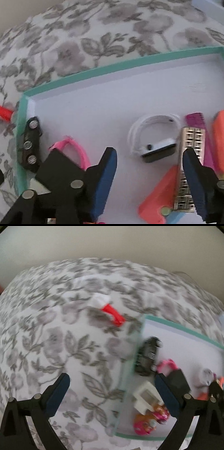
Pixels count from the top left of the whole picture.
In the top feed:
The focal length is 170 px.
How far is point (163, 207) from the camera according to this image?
0.469 ft

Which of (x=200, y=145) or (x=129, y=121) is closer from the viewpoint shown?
(x=200, y=145)

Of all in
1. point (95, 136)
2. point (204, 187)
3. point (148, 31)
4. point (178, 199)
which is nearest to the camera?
point (204, 187)

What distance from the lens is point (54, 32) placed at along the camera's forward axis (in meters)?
0.317

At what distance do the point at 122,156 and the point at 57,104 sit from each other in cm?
12.2

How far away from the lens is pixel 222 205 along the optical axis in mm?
57

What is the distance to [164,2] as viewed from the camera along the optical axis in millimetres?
273

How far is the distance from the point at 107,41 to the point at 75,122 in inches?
5.48

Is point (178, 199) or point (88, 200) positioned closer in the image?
point (88, 200)

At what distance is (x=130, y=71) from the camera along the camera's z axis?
0.217m

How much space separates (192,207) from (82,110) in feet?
0.563

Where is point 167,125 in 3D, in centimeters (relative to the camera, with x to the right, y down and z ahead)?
(6.4, 1.6, 19.0)

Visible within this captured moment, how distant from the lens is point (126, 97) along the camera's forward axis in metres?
0.217

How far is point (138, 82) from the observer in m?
0.220

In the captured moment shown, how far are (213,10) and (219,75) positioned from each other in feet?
0.443

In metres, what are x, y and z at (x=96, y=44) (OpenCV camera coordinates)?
(-0.030, -0.110, 0.269)

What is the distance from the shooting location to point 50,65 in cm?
28.1
